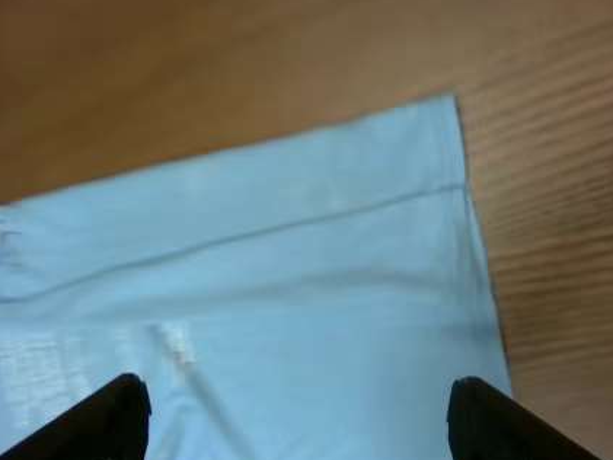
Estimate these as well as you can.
Question: Depth estimate for point (321, 165), please. (in centimetres)
Answer: Looks like 36.1cm.

Question: Depth estimate for point (533, 393), please. (in centimetres)
Answer: Looks like 31.6cm.

Question: Depth estimate for point (332, 387), please. (in centimetres)
Answer: Looks like 36.2cm.

Question: Depth estimate for point (526, 303), please. (in centimetres)
Answer: Looks like 31.6cm.

Question: Depth estimate for point (465, 414), please. (in centimetres)
Answer: Looks like 8.7cm.

Question: Depth estimate for point (427, 353), please. (in centimetres)
Answer: Looks like 33.8cm.

Question: how far away is point (562, 299) from the camera in this shot
(in centimetres)
Answer: Around 30.9cm.

